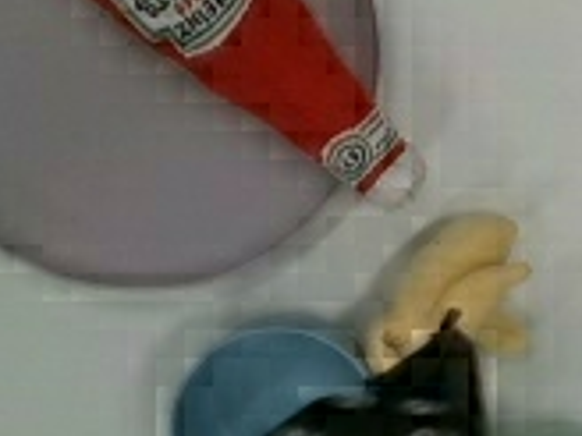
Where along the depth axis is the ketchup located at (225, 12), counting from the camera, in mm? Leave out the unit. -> 503
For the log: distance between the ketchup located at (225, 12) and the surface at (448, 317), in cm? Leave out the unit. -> 18.5
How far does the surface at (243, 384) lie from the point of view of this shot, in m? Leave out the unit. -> 0.567
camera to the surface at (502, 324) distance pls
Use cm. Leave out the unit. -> 54.4
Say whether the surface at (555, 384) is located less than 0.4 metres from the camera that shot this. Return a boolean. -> false
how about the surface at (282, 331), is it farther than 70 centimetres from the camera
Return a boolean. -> false
